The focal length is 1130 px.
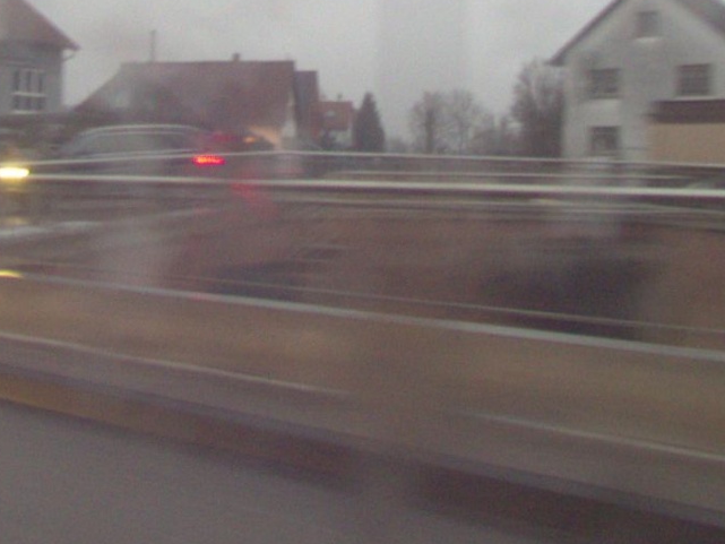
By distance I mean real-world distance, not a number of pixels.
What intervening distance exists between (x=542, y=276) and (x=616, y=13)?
173 ft

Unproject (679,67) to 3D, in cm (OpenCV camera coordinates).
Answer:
(1442, -929, 5383)

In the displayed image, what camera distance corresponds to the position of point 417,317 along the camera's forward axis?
80.3 ft

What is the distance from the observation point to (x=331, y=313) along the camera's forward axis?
15918 millimetres

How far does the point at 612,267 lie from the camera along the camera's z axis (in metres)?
5.24

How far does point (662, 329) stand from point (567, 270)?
13.0 metres

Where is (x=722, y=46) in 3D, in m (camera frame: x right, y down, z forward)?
(15.97, -9.97, 52.70)

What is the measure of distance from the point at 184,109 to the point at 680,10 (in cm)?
2841

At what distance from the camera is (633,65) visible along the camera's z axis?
55.4 metres

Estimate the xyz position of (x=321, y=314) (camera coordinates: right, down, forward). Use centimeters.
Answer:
(-62, 56, 1635)

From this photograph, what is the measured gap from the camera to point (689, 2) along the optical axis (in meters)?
53.2

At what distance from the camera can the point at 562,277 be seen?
537cm

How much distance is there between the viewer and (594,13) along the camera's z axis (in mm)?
55910

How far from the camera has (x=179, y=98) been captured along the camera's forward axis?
6748 centimetres

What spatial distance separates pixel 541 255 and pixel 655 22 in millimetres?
51968

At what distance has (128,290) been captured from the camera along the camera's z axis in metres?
12.0
